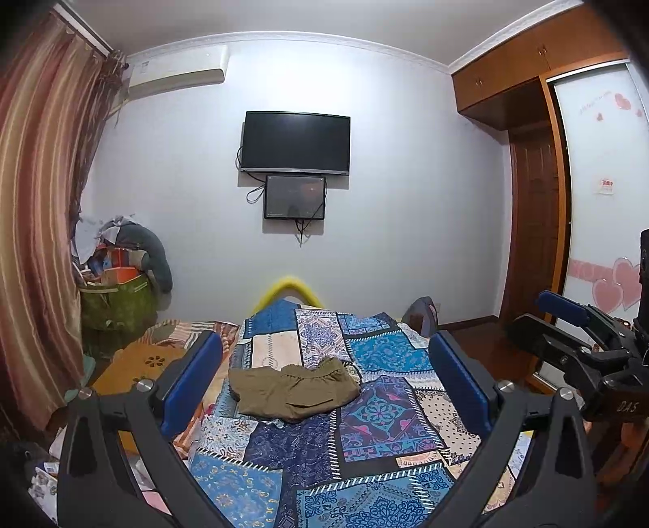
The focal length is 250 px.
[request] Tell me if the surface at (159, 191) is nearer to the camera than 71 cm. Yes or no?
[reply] No
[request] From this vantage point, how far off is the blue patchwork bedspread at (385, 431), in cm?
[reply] Approx. 40.3 cm
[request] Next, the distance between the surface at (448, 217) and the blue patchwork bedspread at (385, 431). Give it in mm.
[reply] Approx. 1870 mm
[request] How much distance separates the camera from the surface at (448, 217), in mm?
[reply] Approx. 1881 mm
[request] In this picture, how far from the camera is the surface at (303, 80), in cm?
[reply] Approx. 148.4 cm
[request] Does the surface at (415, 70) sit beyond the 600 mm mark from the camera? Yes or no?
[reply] Yes
